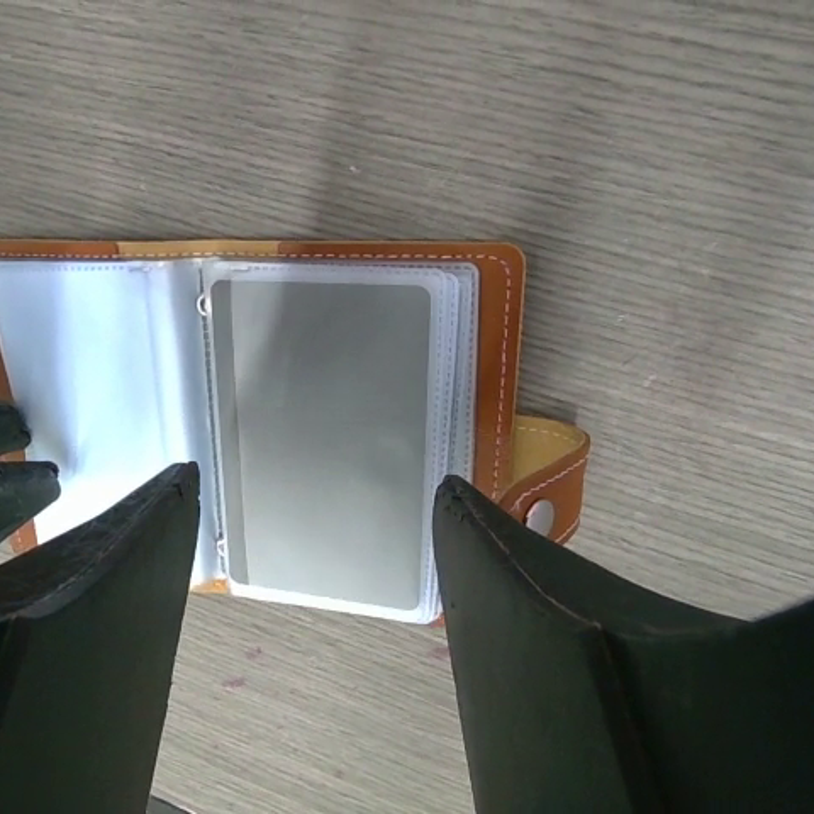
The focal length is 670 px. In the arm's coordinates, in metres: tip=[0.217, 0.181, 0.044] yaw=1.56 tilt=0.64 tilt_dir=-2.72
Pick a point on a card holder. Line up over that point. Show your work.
Card holder: pixel (331, 377)
Where the gripper would land: (338, 453)
Offset right in the image ≈ -0.002 m
Offset up in the image ≈ 0.019 m
Image right, in the arm's axes = (cos(yaw), sin(yaw)) = (cos(1.56), sin(1.56)) = (0.011, 1.000)
Image up, in the arm's axes = (-sin(yaw), cos(yaw)) = (-1.000, 0.011)
Move = offset right × image right + offset up × image up = -0.002 × (0.011, 1.000) + 0.019 × (-1.000, 0.011) = (-0.019, -0.002) m
Goal = tip + move = (0.217, 0.181) + (-0.019, -0.002) = (0.198, 0.179) m
Length of the move = √((-0.019)² + (-0.002)²) = 0.019 m
Lined up before the move (within 0.02 m)? 0.019 < 0.02, so yes
